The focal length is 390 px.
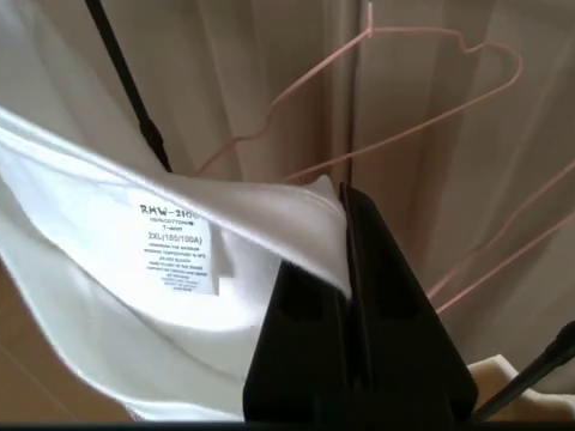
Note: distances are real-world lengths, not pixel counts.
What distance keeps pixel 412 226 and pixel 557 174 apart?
336 mm

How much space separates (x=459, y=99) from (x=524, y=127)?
10.4 cm

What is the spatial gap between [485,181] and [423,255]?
1.049 feet

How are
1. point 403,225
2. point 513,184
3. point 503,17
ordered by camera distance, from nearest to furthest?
1. point 503,17
2. point 513,184
3. point 403,225

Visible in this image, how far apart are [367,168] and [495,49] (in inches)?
13.59

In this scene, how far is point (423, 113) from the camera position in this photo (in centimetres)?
64.0

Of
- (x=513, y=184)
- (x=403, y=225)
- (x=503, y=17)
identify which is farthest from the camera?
(x=403, y=225)

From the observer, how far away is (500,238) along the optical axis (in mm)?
769

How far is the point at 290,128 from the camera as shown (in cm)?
83.4

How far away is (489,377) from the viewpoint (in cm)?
107.4

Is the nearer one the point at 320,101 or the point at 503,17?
the point at 503,17

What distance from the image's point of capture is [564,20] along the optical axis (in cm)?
44.0

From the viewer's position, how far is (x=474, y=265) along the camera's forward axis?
873 millimetres

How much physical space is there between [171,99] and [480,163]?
72.4cm

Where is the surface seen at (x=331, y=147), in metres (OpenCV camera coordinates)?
(0.093, -0.143, 0.816)

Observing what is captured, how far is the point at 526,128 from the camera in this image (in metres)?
0.562

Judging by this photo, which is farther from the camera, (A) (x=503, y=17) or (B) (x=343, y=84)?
(B) (x=343, y=84)

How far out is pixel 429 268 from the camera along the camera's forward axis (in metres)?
0.991

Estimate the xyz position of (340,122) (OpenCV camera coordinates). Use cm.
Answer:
(10.4, -18.0, 74.7)

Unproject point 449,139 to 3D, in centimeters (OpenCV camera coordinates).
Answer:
(27.9, -13.1, 65.1)

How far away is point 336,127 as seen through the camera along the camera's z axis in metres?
0.765

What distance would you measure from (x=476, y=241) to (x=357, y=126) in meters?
0.364
